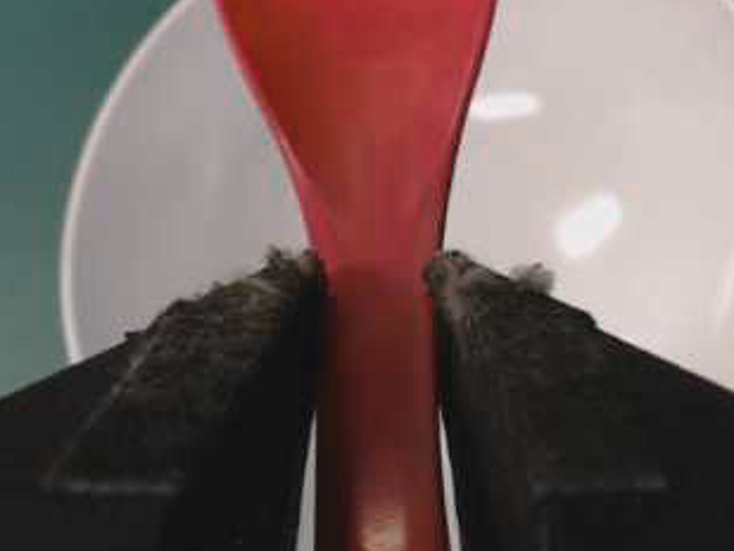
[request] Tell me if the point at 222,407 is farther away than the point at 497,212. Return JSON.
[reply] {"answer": false}
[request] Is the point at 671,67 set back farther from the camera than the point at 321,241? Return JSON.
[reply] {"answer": true}
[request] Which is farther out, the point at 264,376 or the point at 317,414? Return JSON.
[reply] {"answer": "point at 317,414"}
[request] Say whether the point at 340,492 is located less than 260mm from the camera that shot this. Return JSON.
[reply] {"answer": true}
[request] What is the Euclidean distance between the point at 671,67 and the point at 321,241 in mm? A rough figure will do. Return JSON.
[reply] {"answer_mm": 207}
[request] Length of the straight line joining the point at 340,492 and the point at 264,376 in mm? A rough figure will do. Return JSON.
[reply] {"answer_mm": 24}
